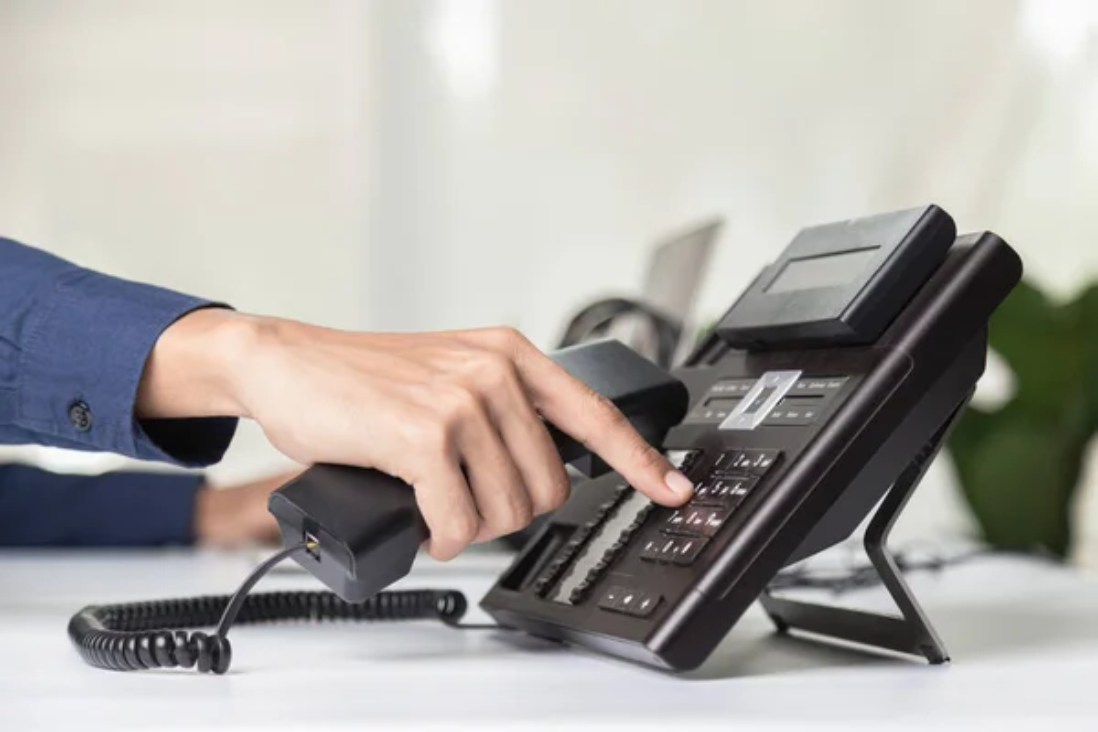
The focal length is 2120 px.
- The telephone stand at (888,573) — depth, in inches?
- approximately 29.8 in
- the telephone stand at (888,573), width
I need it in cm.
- approximately 9.6 cm
